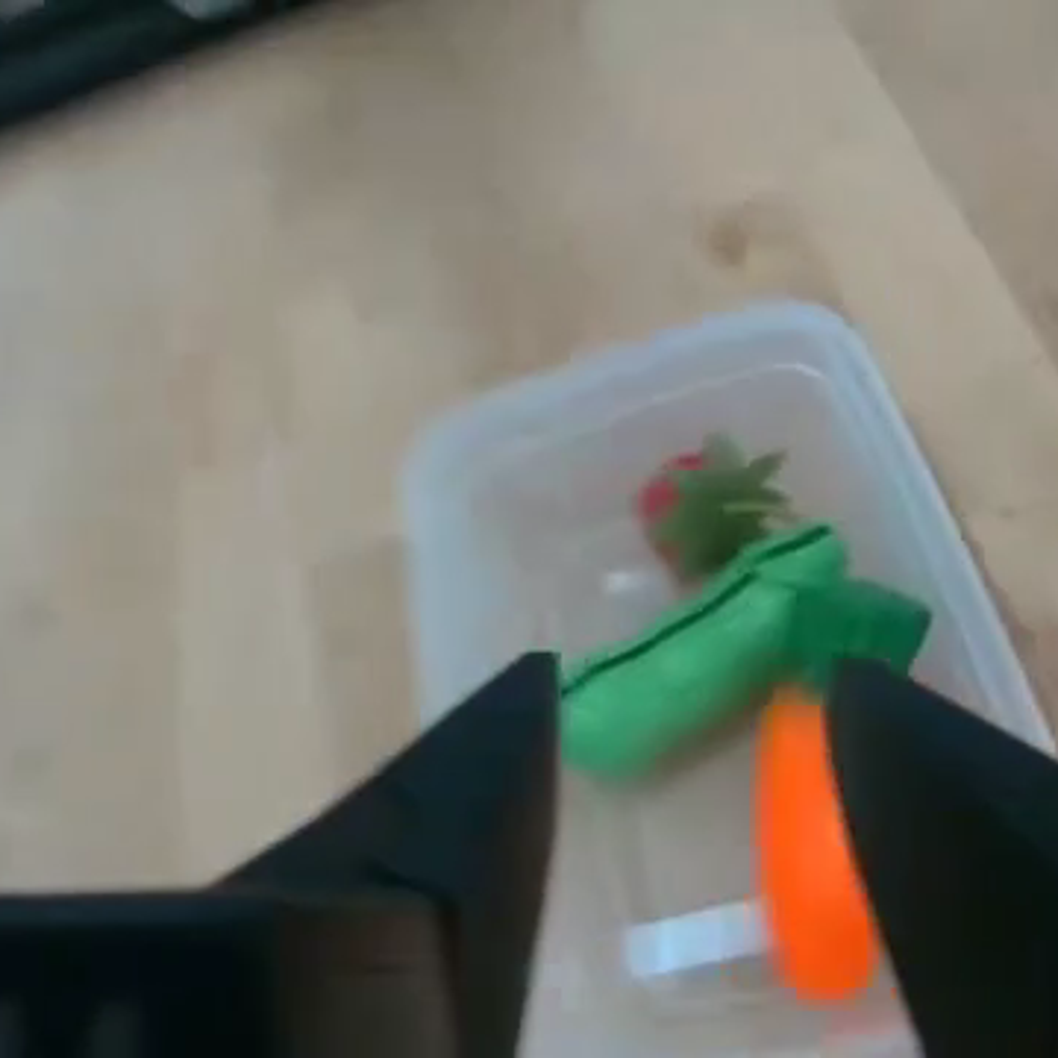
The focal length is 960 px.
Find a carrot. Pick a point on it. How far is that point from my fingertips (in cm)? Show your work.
Where the fingertips would meet: pixel (703, 704), depth ≈ 11.0 cm
Carrot: pixel (821, 924), depth ≈ 20.2 cm
Ahead = object depth - fingertip depth = 20.2 - 11.0 = 9.2 cm
Right of the fingertips ≈ 3.4 cm
Down from the fingertips ≈ 6.3 cm
Total distance = √(ahead² + right² + down²) = √(9.2² + 3.4² + 6.3²) = 11.7 cm
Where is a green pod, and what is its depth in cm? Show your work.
Position in the image: (671, 680)
Edge pixels: (677, 610), (743, 707)
Apparent span = √((743 - 677)² + (707 - 610)²) = 117 px
True span ≈ 2.9 cm
Depth = focal length × true span / apparent span = 960 × 2.9 / 117 = 23.8 cm
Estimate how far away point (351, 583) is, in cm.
30.0
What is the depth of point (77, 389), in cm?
36.8
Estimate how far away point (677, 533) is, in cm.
25.2
